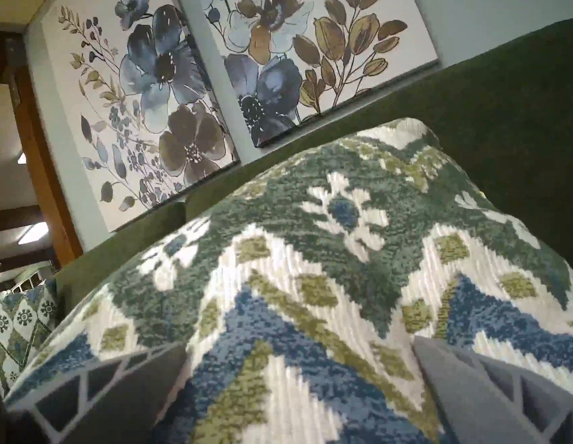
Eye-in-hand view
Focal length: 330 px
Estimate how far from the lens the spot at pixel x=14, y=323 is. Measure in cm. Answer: ~94.6 centimeters.
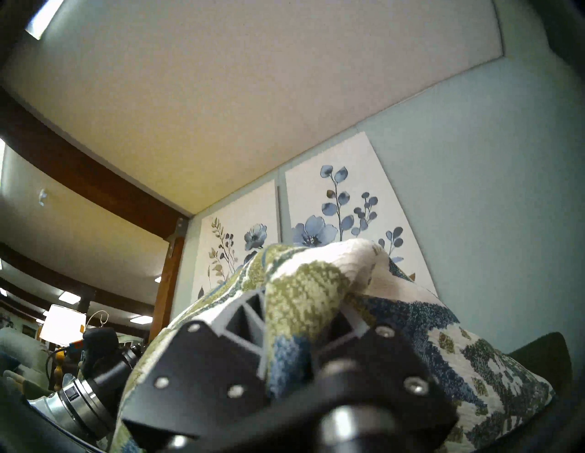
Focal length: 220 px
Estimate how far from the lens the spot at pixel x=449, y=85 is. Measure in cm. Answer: ~122.4 centimeters.
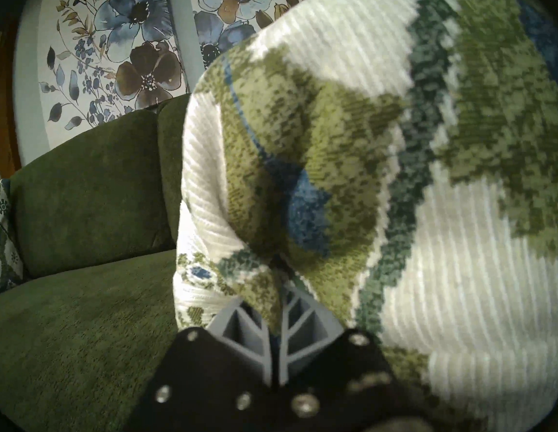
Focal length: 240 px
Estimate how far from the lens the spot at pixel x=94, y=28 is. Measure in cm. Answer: ~84.2 centimeters.
